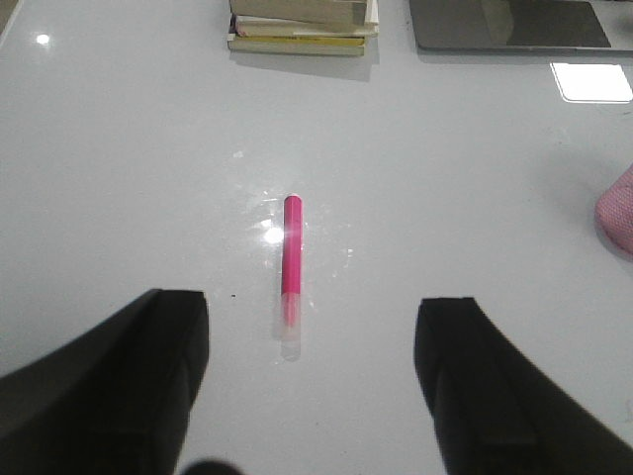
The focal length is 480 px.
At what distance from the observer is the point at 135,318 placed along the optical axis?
9.6 cm

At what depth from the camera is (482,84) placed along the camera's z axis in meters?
0.531

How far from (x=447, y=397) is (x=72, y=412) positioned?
61 mm

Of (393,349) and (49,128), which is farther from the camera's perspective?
(49,128)

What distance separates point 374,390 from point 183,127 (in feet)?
1.016

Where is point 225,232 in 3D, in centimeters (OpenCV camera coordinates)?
(-8.1, 1.5, 42.6)

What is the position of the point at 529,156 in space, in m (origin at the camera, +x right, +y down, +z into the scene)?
(0.208, -0.057, 0.479)

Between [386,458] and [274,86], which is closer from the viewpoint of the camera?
[386,458]

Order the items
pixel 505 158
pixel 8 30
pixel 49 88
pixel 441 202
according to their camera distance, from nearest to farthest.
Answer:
pixel 441 202 < pixel 505 158 < pixel 49 88 < pixel 8 30

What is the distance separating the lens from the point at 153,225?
1.405 feet

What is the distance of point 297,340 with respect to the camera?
0.376 meters

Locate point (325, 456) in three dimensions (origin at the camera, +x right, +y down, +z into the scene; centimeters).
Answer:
(0.6, 16.5, 33.5)

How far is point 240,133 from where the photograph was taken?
488 mm

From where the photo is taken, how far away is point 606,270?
415 millimetres

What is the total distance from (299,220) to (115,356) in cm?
34.1

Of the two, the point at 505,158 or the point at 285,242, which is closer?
the point at 285,242

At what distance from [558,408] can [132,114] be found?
496 mm

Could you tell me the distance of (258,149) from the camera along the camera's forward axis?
1.565 feet

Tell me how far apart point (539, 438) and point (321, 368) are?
308 millimetres

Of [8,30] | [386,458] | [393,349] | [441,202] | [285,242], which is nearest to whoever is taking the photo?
[386,458]

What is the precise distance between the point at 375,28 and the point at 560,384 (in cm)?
39.1

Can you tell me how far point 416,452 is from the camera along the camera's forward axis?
337mm

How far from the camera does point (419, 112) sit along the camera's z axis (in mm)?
508
